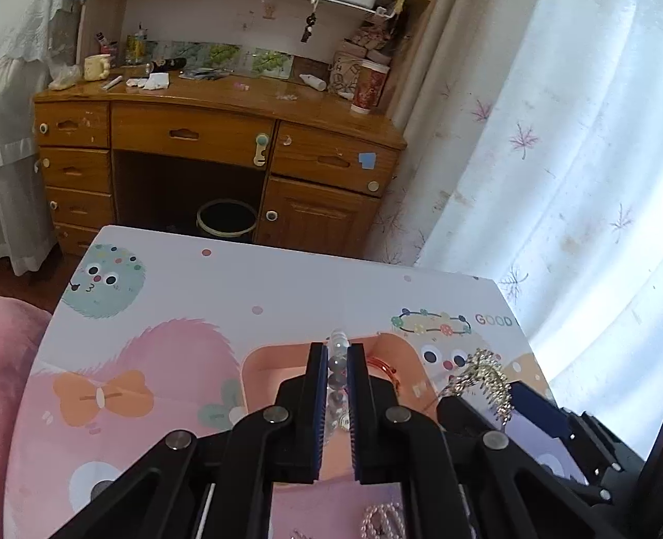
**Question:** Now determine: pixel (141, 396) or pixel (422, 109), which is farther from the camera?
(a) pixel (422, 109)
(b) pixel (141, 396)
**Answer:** a

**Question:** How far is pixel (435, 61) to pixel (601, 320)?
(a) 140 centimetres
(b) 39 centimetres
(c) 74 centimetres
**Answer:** c

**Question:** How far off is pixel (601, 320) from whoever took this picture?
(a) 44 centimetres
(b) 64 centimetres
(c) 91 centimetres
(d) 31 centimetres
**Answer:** d

